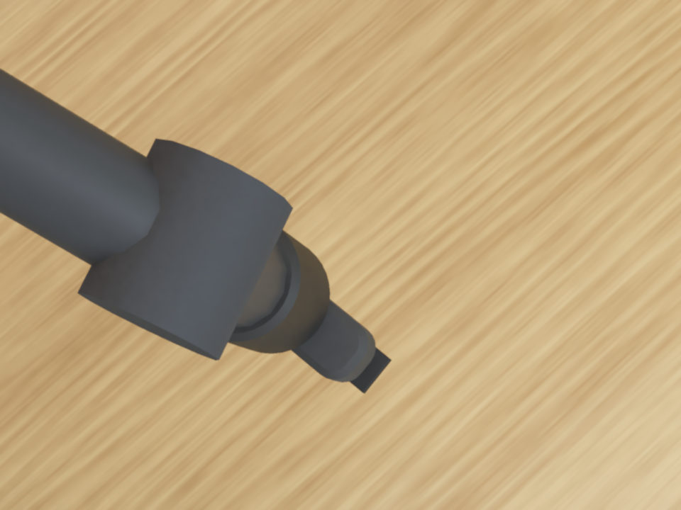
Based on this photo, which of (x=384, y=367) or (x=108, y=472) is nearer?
(x=384, y=367)

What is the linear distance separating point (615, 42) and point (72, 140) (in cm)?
50.3

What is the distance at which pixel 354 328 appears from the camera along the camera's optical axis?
636mm

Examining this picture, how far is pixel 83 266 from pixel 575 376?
29.6 cm

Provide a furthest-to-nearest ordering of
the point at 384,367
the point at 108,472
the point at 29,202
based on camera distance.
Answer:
the point at 108,472 > the point at 384,367 > the point at 29,202

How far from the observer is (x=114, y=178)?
0.48 meters

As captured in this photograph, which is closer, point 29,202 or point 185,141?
point 29,202

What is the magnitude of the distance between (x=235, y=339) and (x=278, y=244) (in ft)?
0.13

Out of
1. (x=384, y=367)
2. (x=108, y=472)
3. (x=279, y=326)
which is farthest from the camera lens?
(x=108, y=472)

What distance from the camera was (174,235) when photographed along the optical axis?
1.577 ft

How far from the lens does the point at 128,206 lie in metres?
0.48

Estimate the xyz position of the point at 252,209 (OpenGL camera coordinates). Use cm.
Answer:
(-2.9, 1.5, -48.8)

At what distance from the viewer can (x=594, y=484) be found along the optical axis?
859mm

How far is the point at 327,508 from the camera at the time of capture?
0.86 m

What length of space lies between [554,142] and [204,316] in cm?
45.3

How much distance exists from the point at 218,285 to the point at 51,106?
79mm

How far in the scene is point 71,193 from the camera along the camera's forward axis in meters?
0.48

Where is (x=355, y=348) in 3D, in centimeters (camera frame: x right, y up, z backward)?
(0.6, -4.0, -63.4)

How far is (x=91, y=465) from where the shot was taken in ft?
2.82

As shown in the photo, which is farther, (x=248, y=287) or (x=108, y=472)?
(x=108, y=472)

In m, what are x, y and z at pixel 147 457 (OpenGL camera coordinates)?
(-0.111, -0.117, -0.862)

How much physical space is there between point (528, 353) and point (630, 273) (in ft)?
0.26

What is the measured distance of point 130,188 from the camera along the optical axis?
48.2 centimetres
